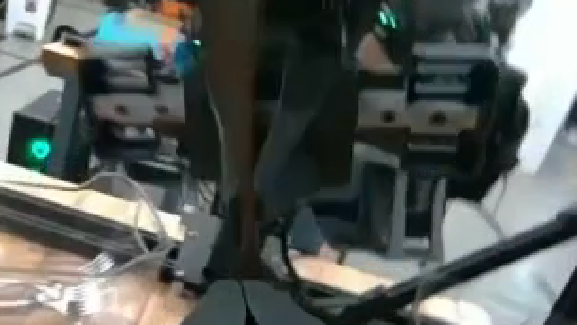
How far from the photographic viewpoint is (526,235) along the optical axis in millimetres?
669

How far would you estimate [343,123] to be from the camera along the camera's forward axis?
10.41 inches

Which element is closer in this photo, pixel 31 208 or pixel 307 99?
pixel 307 99

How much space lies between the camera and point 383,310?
689mm

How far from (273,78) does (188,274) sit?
1.438 ft

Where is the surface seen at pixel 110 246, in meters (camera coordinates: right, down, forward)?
(-0.202, 0.095, 0.669)

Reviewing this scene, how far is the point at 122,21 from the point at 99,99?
1892mm

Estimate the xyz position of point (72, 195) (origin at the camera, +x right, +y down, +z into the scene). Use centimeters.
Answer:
(-28.0, 4.2, 76.2)

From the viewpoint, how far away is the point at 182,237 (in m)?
0.750

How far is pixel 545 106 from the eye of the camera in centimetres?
530.5

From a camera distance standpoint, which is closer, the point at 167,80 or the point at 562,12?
the point at 167,80

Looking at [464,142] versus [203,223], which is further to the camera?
[203,223]

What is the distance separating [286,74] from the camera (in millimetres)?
258

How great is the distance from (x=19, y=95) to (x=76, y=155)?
2223 millimetres

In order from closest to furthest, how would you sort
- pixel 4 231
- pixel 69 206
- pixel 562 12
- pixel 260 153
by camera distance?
pixel 260 153, pixel 4 231, pixel 69 206, pixel 562 12

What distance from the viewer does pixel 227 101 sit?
251 millimetres

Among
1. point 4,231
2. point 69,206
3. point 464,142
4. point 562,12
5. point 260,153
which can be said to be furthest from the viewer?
point 562,12

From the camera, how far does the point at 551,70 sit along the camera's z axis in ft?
17.116

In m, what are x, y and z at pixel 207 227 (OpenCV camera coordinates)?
(-0.102, 0.081, 0.751)

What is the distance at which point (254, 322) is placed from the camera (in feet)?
0.286

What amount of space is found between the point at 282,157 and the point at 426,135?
0.081m

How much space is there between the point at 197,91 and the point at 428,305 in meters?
0.563

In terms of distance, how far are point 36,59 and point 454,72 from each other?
5.006 m
